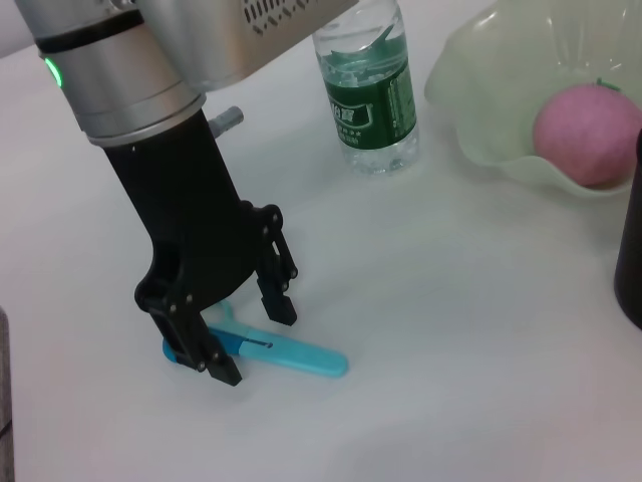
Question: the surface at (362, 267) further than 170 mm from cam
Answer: yep

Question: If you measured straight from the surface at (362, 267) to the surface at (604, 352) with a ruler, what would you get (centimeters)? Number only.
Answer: 15.0

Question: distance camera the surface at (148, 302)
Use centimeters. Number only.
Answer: 27.7

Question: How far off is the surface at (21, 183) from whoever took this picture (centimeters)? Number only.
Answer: 55.2

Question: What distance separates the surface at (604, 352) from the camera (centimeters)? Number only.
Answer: 32.5

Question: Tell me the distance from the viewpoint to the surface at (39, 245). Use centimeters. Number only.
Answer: 48.9

